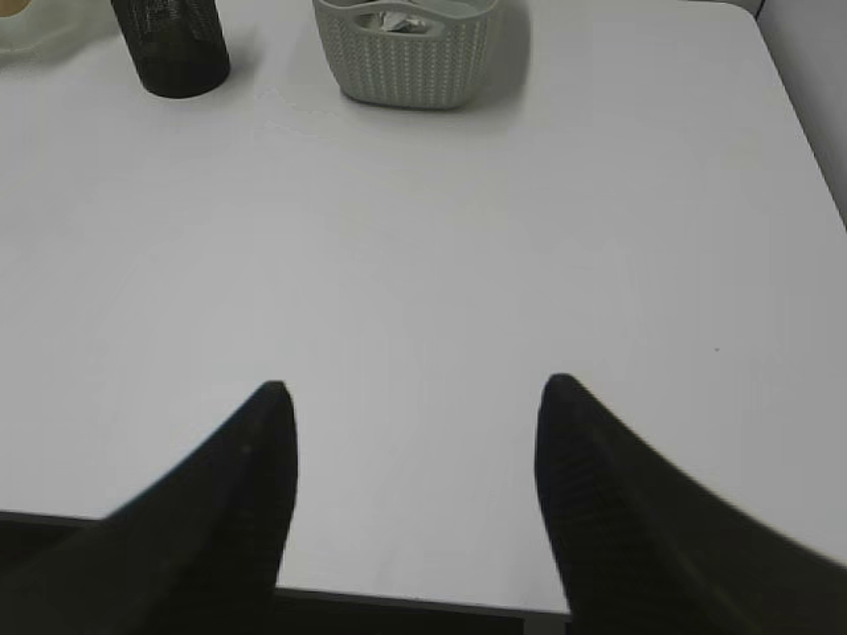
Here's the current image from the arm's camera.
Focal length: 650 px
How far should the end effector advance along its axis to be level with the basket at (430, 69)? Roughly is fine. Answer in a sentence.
Along where the gripper points, the separation between its tips and the basket at (430, 69) is 17 in.
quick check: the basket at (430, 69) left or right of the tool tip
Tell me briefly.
The basket at (430, 69) is positioned to the gripper's right.
